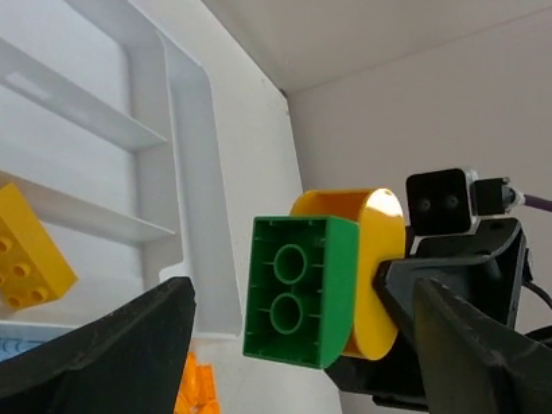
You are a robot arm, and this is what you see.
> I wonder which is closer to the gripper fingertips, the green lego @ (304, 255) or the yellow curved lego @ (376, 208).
the green lego
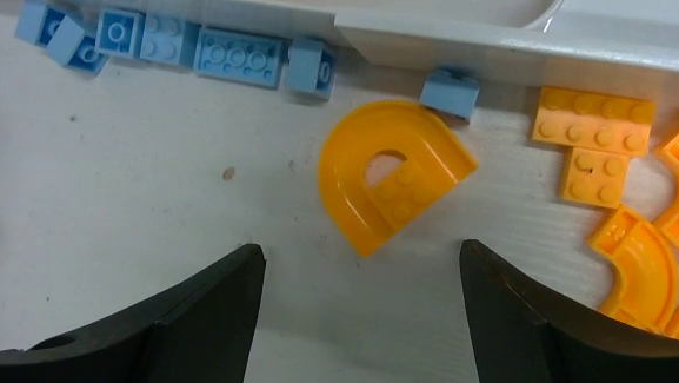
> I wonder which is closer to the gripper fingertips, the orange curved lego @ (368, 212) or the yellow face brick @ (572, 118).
the orange curved lego
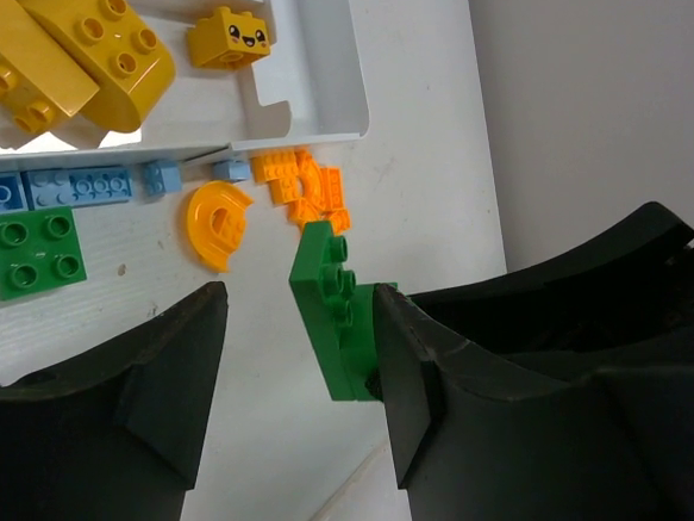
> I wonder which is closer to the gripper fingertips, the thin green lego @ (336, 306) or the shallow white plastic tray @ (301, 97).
the thin green lego
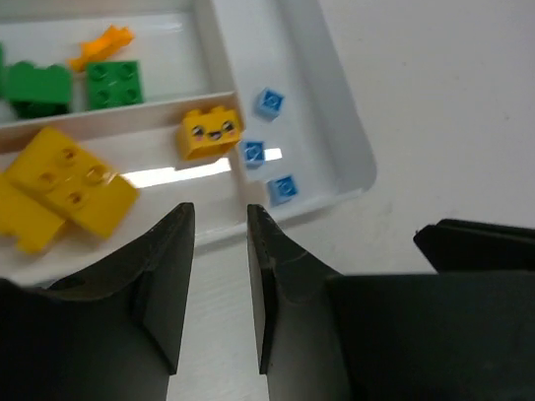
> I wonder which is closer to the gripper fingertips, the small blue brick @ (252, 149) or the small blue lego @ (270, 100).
the small blue brick
